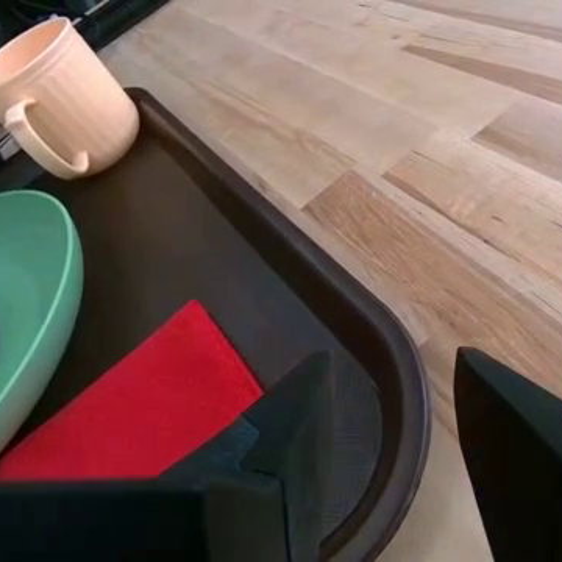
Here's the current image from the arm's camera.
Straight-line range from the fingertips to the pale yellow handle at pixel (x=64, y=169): 34.1 centimeters.
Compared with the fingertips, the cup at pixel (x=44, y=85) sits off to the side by 21.1 centimeters left.
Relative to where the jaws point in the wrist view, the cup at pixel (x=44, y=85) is 6.1 centimeters up.
